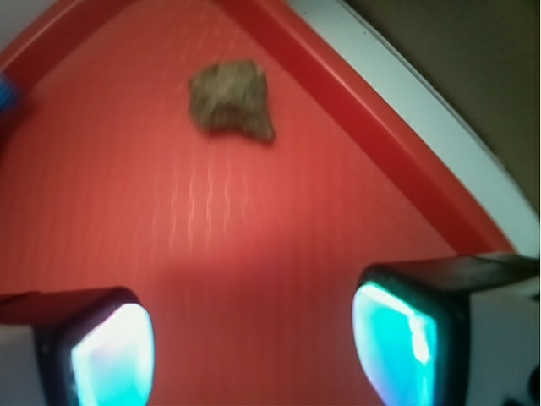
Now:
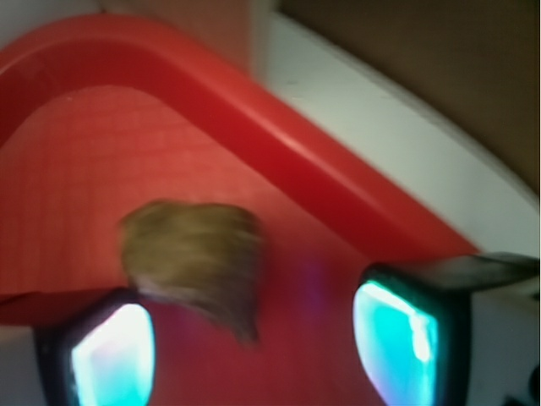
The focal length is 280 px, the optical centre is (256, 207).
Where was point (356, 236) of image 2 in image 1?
[328, 103]
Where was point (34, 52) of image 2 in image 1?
out of view
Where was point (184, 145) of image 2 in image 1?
[234, 40]
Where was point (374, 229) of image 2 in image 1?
[338, 96]
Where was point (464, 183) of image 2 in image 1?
[404, 94]
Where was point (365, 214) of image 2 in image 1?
[334, 86]
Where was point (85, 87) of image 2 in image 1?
out of view
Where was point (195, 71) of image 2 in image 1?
out of view
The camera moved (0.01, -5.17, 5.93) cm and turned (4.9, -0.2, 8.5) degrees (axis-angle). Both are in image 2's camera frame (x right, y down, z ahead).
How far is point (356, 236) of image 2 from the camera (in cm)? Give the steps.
Match in image 1: (328, 103)
Lens distortion: small
Without the rotation = (328, 103) rotated by (-4.9, 0.2, -8.5) degrees = (313, 120)
Disparity in y = 120 - 236 = -116 px
Pixels from centre = 120 - 207 = -87 px
Depth = (focal length · move down - pixels from centre · move ahead) / disparity = (280 · (-5.17) - (-87) · 5.93) / (-116) = (-1447.6 - (-515.91)) / (-116) = -931.69 / (-116) = 8.0 cm
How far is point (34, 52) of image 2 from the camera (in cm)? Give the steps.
Match in image 1: out of view, so can't triangulate
Depth by eye ≈ 8.1 cm
